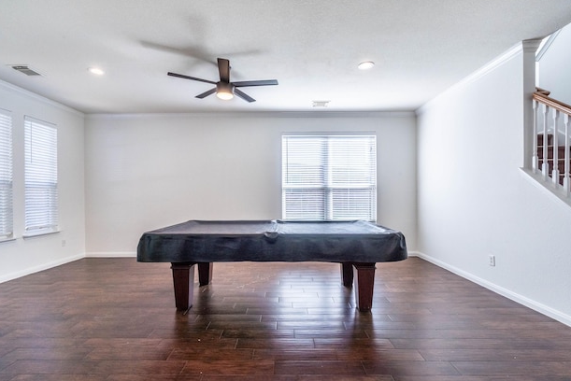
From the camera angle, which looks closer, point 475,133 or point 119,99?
point 475,133

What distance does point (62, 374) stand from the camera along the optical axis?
5.20 feet

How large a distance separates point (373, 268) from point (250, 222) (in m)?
1.56

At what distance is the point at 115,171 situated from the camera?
4.65m

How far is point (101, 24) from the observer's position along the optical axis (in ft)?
7.21

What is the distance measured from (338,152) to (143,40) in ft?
10.7

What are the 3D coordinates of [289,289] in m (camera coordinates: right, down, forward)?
(0.04, 1.14, 2.98)

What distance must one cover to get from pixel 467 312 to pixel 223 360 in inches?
85.0

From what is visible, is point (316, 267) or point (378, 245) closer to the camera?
point (378, 245)

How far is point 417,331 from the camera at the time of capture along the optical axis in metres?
2.05

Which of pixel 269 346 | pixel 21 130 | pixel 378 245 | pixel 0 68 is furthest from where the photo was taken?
pixel 21 130

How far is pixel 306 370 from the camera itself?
1.61 metres

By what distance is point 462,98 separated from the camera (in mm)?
3435

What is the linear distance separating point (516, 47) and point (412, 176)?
94.7 inches

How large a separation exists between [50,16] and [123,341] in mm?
2592

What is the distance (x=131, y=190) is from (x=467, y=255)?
5295 mm

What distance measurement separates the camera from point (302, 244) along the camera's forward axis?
7.44 ft

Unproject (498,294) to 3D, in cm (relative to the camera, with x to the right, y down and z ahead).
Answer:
(226, 111, 276)

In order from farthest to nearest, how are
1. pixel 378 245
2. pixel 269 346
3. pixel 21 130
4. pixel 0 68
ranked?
pixel 21 130
pixel 0 68
pixel 378 245
pixel 269 346

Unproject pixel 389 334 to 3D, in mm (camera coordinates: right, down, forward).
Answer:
(801, 1116, 2010)

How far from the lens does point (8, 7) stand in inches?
77.9

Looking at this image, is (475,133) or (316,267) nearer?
(475,133)

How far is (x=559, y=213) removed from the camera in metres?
2.19
